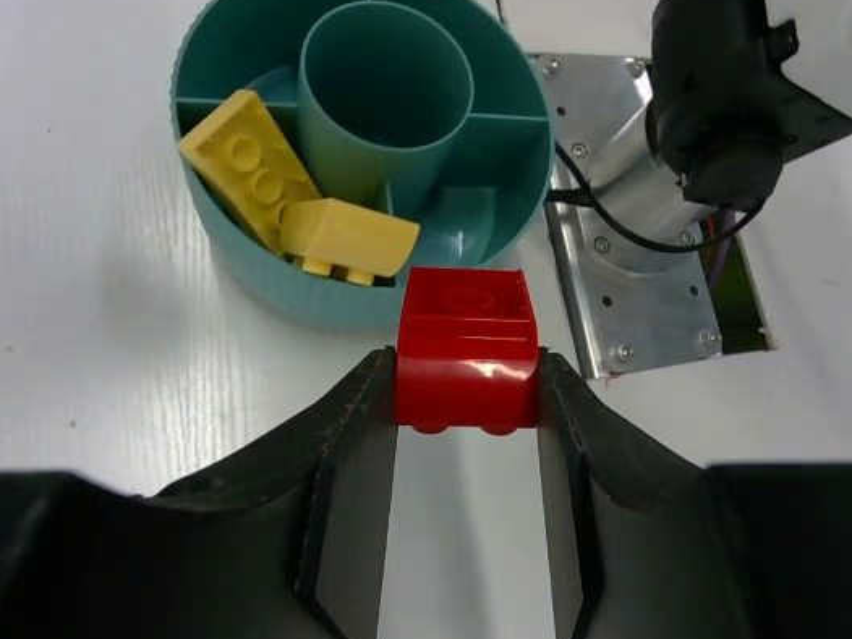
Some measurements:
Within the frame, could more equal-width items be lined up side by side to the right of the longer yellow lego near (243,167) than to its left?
yes
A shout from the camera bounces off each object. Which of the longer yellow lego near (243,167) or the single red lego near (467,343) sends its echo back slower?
the longer yellow lego
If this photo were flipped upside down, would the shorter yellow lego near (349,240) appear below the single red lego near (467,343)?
yes
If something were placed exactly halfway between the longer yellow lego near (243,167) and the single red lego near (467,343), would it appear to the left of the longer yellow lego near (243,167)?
no
